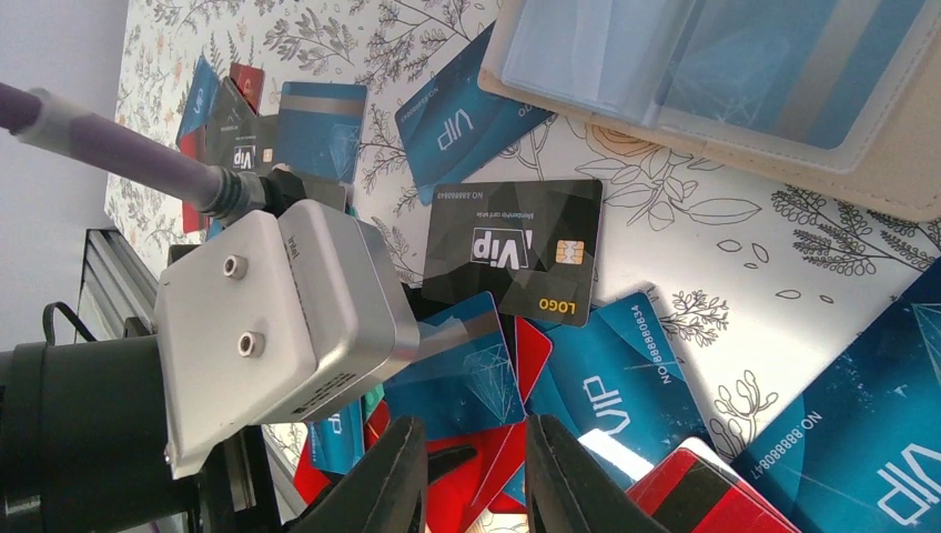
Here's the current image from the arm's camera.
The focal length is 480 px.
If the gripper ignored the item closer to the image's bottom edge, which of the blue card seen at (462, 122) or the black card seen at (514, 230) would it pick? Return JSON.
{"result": "the blue card"}

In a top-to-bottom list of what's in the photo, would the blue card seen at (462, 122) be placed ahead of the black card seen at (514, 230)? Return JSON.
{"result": "yes"}

